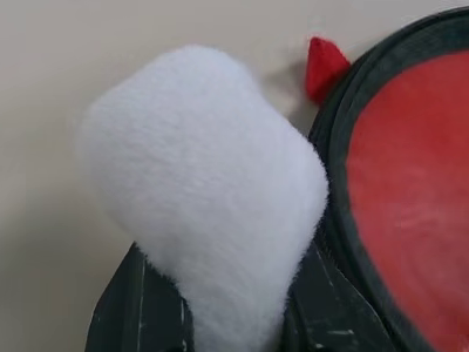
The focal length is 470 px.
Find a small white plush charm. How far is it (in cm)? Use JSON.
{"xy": [213, 183], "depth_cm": 6.6}
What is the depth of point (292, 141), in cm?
7.3
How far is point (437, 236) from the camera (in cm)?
13.2
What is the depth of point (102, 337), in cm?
6.1
